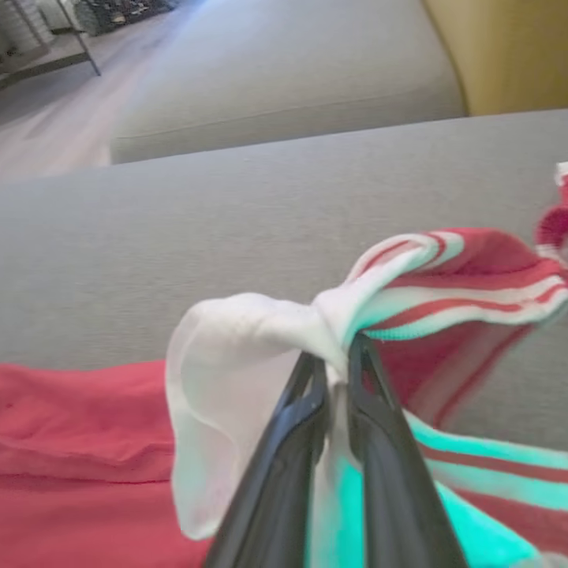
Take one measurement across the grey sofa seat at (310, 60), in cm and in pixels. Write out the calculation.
Real size ≈ 50.2 cm
Edges: (140, 84), (440, 43)
Size in pixels = √((440 - 140)² + (84 - 43)²) = 303 px
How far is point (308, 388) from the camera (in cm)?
8.7
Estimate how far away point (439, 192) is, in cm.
29.3
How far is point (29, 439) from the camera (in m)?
0.211
